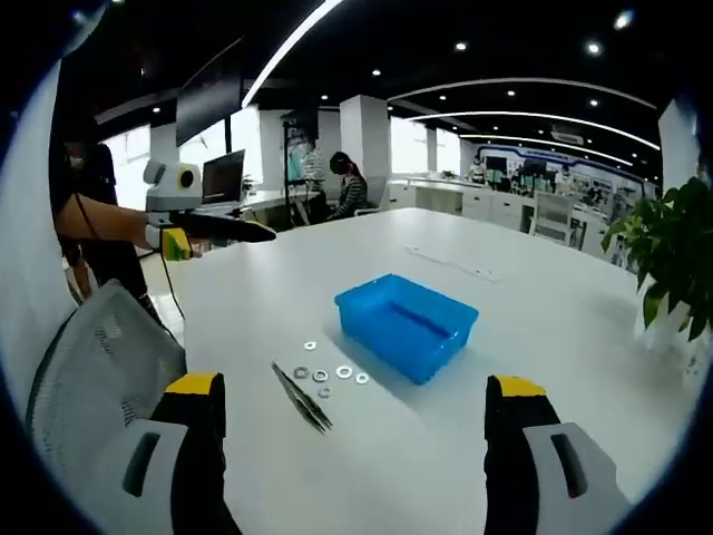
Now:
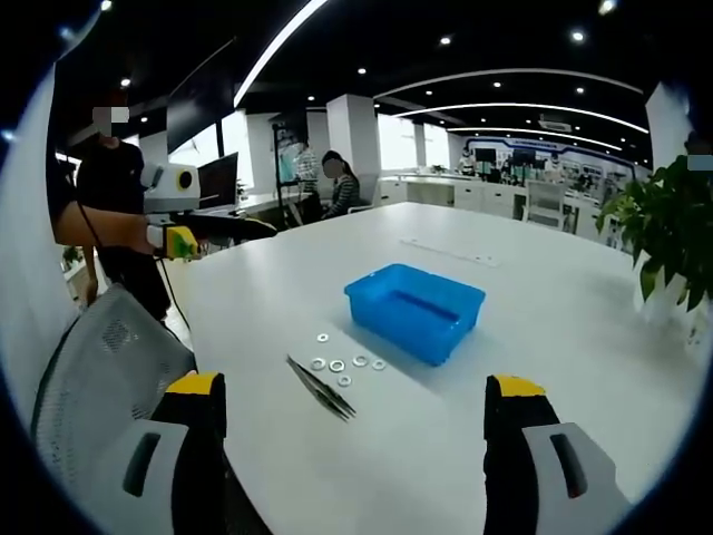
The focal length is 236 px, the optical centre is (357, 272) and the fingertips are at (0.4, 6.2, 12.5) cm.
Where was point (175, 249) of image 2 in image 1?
[170, 251]
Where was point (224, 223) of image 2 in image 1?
[224, 224]
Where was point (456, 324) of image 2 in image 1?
[446, 343]
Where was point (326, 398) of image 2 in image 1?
[306, 408]
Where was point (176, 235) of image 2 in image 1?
[171, 238]
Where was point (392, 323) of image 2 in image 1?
[381, 337]
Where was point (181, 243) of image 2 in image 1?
[175, 246]
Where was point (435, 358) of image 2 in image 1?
[419, 376]
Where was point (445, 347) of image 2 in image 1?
[431, 365]
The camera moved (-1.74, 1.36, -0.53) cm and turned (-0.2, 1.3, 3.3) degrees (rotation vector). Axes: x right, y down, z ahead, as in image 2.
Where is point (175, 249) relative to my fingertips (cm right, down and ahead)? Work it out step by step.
Same point in image 1: (170, 251)
Lens distortion: too large to triangulate
Depth ≈ 16.5 cm
Right of the camera ≈ -16.4 cm
Down from the camera ≈ -2.1 cm
From the fingertips = (right, down, depth) − fingertips = (-16.4, -2.1, 16.5) − (0.4, 6.2, 12.5) = (-16.8, -8.3, 4.0) cm
If I closed now, would that point be between the fingertips? no
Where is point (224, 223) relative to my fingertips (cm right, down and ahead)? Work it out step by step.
Same point in image 1: (224, 224)
Lens distortion: too large to triangulate
Depth ≈ 26.0 cm
Right of the camera ≈ -16.9 cm
Down from the camera ≈ -6.2 cm
From the fingertips = (right, down, depth) − fingertips = (-16.9, -6.2, 26.0) − (0.4, 6.2, 12.5) = (-17.3, -12.4, 13.5) cm
If I closed now, would that point be between the fingertips? no
